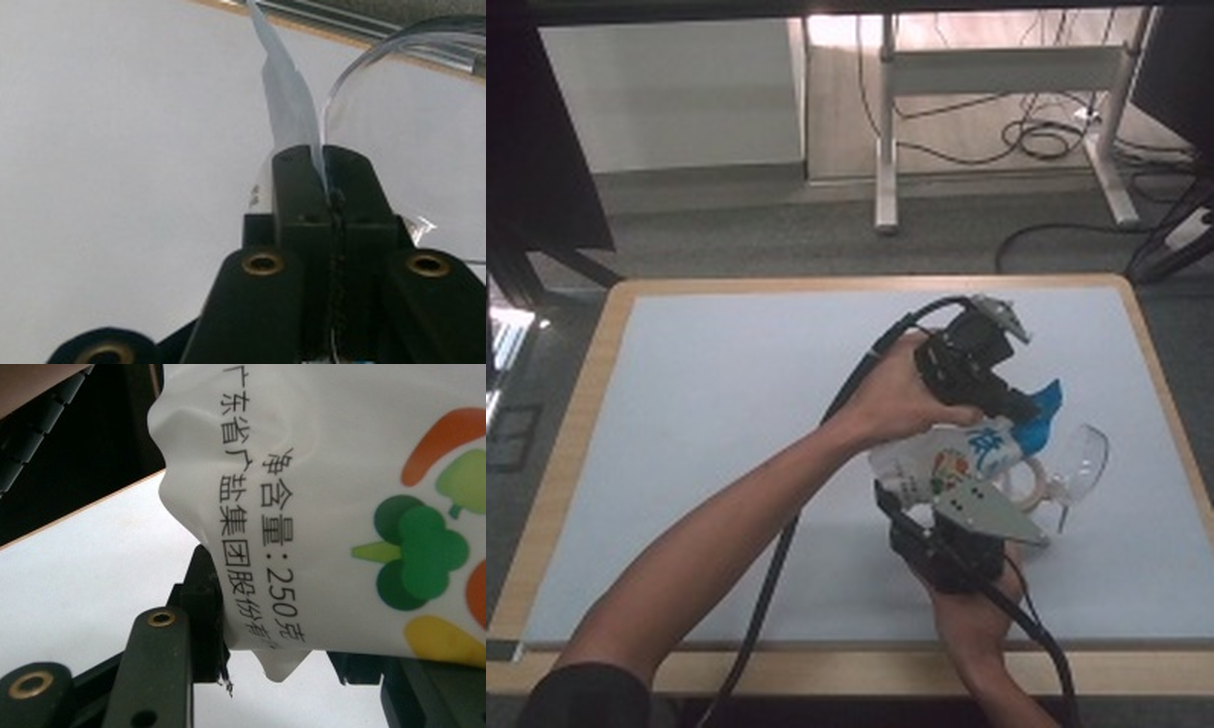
Is the point at (197, 44) more in the foreground than the point at (279, 334)? no
How far from the camera would you say the point at (116, 102) is? 0.310 metres
How far back from the lens is the point at (29, 109)? 0.301 metres
Estimate the camera's range to the point at (72, 208). 0.276 metres
